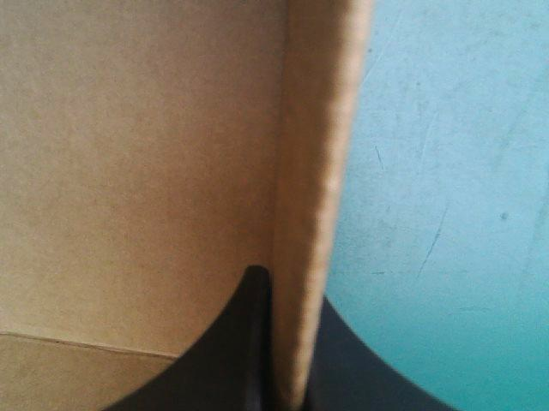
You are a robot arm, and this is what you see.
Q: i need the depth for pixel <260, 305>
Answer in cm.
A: Approximately 9.5 cm
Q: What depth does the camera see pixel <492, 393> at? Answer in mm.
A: Approximately 247 mm
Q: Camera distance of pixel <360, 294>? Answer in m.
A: Approximately 0.238 m
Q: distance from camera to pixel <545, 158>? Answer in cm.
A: Approximately 23.2 cm
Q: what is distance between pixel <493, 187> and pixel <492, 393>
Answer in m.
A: Approximately 0.120 m
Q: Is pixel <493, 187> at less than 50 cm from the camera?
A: Yes
